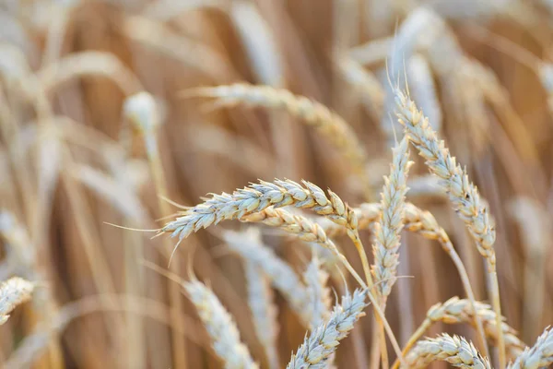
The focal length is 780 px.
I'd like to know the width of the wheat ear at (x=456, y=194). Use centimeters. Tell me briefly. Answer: About 1.2 centimeters across.
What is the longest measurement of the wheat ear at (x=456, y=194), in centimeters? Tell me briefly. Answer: 13.0 centimeters, roughly.
